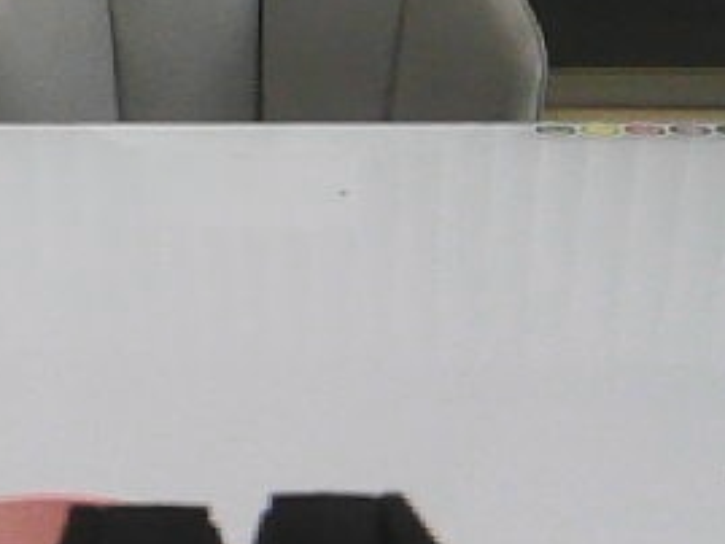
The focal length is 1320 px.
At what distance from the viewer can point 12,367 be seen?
0.56 metres

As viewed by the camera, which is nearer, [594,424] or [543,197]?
[594,424]

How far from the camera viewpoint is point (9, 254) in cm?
67.3

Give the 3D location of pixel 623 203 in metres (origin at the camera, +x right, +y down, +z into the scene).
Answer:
(0.144, -0.039, 0.762)

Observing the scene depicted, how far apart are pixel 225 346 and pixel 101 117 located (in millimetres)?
585

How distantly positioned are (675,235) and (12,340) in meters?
0.35

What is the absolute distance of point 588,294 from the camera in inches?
25.51

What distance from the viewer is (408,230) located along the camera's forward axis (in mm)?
717

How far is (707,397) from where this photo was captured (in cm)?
56.2

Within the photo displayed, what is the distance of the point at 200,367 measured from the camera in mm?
570

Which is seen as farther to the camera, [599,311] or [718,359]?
[599,311]

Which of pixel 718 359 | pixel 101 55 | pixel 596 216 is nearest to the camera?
pixel 718 359

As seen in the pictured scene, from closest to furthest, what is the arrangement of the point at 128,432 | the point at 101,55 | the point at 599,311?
1. the point at 128,432
2. the point at 599,311
3. the point at 101,55

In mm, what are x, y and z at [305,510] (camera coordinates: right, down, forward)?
(-5, 19, 106)

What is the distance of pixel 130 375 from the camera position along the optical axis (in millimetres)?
560

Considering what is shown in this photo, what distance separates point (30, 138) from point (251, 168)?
15.8cm

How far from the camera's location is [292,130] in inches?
34.42

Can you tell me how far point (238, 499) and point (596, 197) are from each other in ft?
1.19

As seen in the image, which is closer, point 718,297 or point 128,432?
point 128,432

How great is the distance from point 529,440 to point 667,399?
68mm

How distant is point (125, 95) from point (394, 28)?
238mm

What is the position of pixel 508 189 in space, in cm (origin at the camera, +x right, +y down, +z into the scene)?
(8.3, -4.7, 77.6)

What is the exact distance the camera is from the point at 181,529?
103 mm
